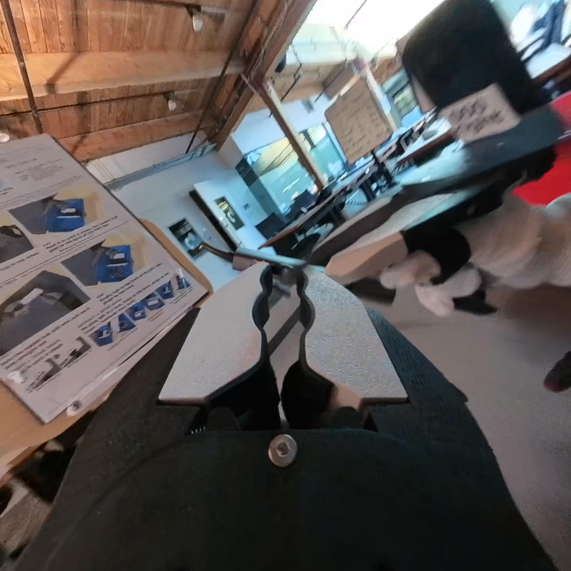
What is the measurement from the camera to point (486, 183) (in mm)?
125

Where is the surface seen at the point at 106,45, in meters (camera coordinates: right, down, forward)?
(-1.971, -2.650, 2.644)

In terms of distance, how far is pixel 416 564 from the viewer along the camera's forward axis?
0.120 feet

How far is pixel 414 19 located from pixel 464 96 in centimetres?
582.1

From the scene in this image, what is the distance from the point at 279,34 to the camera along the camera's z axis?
360.0 centimetres

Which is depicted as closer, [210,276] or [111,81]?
[111,81]

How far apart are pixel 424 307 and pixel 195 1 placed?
4.435m

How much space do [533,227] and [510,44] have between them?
99mm

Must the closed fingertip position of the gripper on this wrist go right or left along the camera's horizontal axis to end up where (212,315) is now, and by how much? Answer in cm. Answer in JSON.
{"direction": "left", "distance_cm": 2.7}

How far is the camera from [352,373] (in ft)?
0.227

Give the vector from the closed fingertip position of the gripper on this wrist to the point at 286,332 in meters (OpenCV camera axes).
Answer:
(0.004, 0.111, 0.376)

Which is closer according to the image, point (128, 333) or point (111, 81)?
point (128, 333)

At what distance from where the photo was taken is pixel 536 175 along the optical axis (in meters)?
0.164

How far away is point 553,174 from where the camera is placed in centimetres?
27.2

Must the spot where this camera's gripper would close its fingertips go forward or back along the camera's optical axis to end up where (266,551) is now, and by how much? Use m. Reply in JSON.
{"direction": "back", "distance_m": 0.106}

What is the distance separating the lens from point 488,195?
0.405 ft

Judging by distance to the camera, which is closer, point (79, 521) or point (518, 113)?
point (79, 521)

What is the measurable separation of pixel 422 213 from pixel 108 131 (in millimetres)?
5142

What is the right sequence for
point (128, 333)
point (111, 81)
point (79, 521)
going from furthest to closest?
1. point (111, 81)
2. point (128, 333)
3. point (79, 521)

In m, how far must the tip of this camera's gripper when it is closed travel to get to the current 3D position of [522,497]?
0.189

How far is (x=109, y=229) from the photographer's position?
436mm

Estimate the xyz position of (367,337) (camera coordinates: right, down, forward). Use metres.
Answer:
(0.028, 0.018, 0.081)

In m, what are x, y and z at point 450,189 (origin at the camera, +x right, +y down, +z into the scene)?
(0.097, -0.056, 0.141)

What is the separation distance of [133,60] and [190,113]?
192.2 centimetres

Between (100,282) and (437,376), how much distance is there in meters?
0.485

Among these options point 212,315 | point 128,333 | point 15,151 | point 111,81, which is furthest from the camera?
point 111,81

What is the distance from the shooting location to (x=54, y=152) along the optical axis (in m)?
0.450
